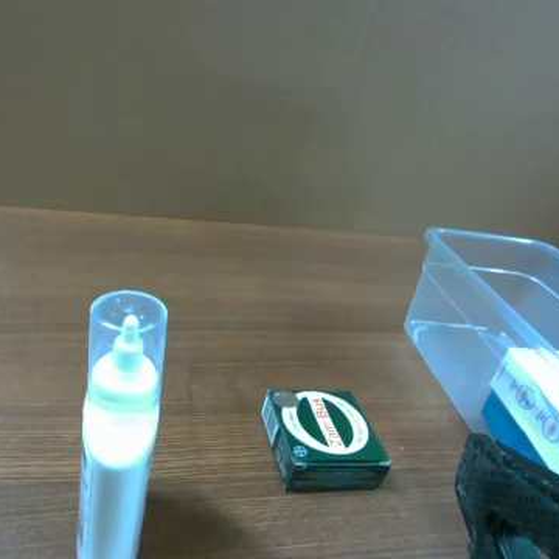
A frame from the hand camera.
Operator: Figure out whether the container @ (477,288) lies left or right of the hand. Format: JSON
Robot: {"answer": "right"}
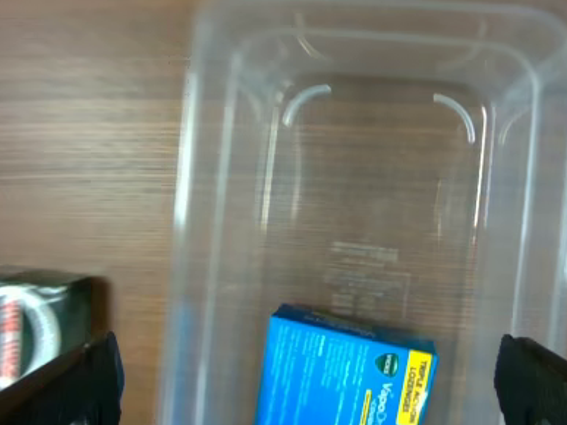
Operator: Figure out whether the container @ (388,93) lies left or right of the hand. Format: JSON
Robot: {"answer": "right"}
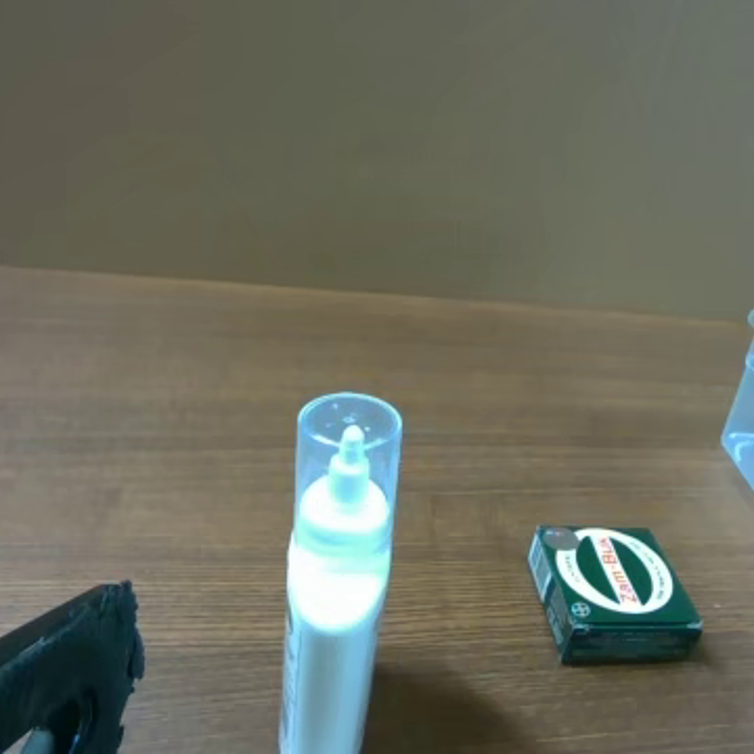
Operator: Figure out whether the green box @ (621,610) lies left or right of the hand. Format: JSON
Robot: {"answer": "right"}
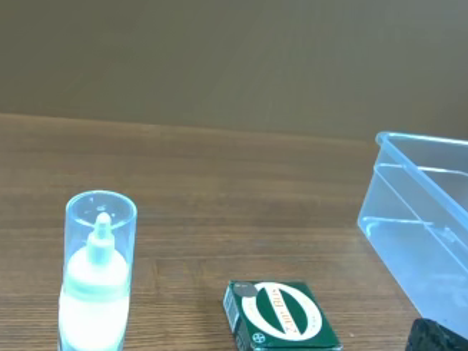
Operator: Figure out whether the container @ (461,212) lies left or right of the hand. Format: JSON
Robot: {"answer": "right"}
